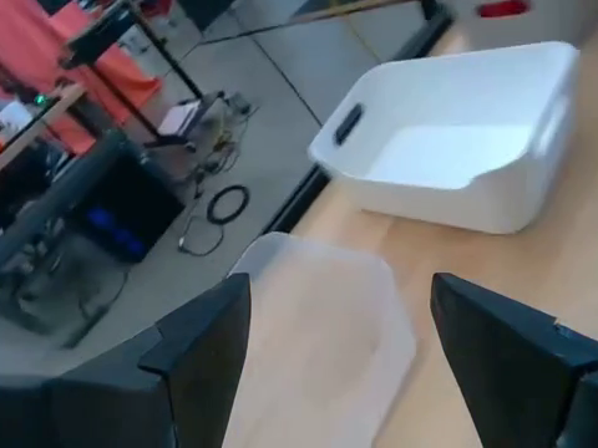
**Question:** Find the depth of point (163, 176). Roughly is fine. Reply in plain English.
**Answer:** Depth: 2.42 m.

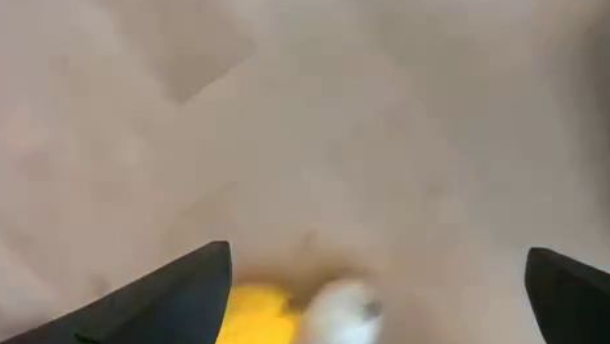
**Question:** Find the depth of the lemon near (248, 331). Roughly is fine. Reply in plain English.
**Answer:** Depth: 0.21 m.

